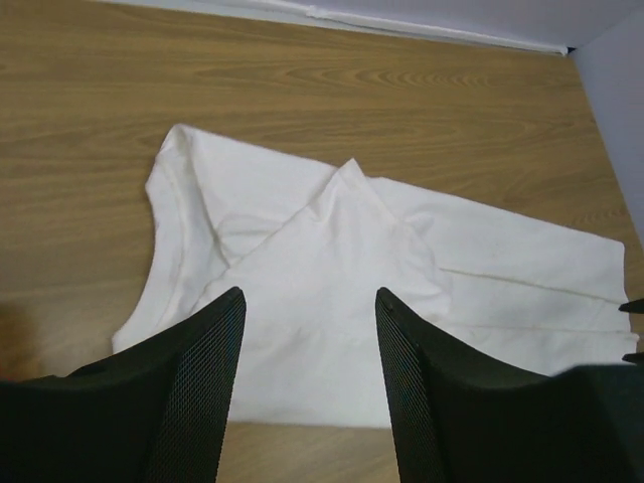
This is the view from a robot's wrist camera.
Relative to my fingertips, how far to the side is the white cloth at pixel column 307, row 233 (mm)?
left by 10 millimeters
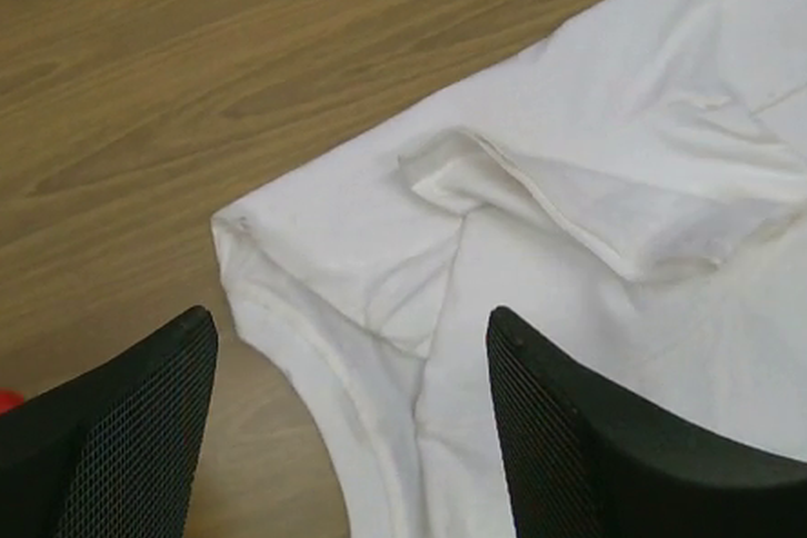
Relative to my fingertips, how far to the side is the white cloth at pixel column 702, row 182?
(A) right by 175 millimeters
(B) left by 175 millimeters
A
